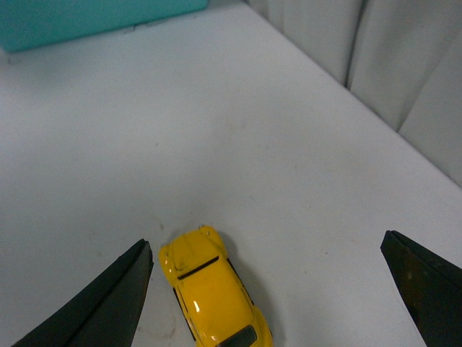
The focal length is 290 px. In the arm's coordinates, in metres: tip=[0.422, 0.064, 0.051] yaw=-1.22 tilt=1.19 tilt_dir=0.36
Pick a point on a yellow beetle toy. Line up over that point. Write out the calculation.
Yellow beetle toy: pixel (211, 290)
Going straight down, the gripper lands at: (244, 307)
Error right in the picture ≈ -0.020 m
Error up in the picture ≈ 0.009 m
Picture right, in the arm's axes = (cos(yaw), sin(yaw)) = (cos(-1.22), sin(-1.22)) = (0.344, -0.939)
Picture up, in the arm's axes = (-sin(yaw), cos(yaw)) = (0.939, 0.344)
Move = error right × picture right + error up × picture up = -0.020 × (0.344, -0.939) + 0.009 × (0.939, 0.344) = (0.002, 0.022) m
Target = tip + move = (0.422, 0.064) + (0.002, 0.022) = (0.424, 0.086) m
Length of the move = √(0.002² + 0.022²) = 0.022 m
Lined up to begin with (within 0.02 m)? 0.022 ≥ 0.02, so no
